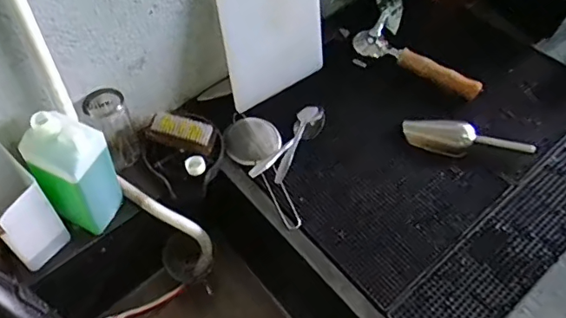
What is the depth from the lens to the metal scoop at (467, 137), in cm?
78.7
